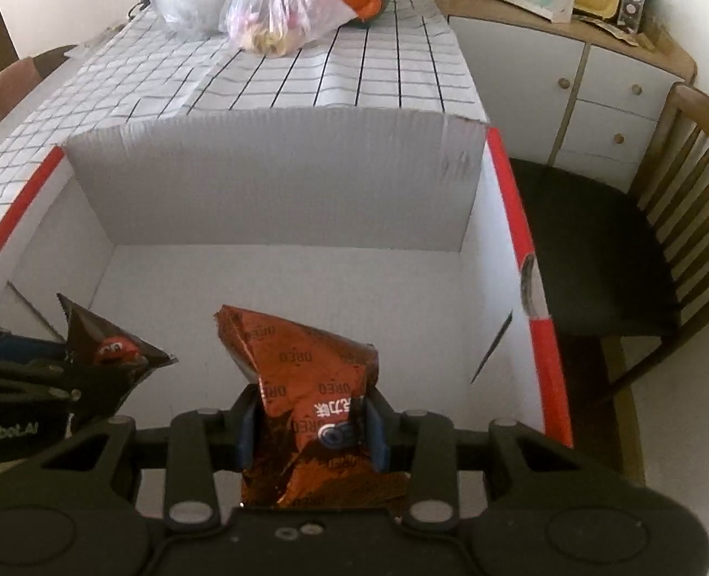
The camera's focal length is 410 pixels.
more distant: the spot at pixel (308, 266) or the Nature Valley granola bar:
can't see any Nature Valley granola bar
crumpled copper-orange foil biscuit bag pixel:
(311, 365)
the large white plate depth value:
not in frame
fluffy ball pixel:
not in view
